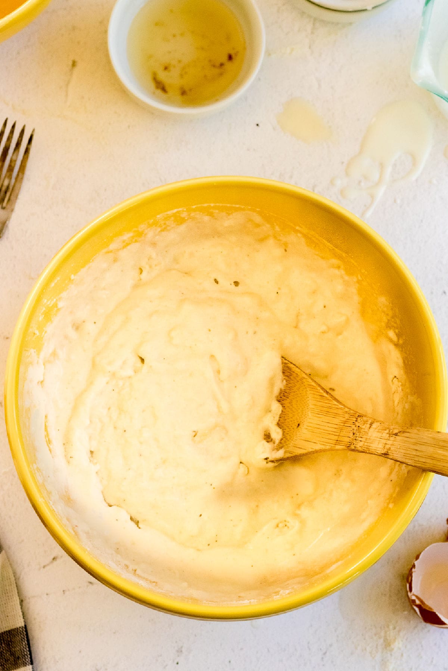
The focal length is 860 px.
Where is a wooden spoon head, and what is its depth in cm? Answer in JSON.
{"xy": [308, 415], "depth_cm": 42.3}
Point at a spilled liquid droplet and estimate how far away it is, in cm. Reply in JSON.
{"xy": [387, 150], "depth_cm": 47.7}
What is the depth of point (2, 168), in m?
0.462
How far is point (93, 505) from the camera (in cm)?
42.7
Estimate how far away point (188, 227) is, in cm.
43.8
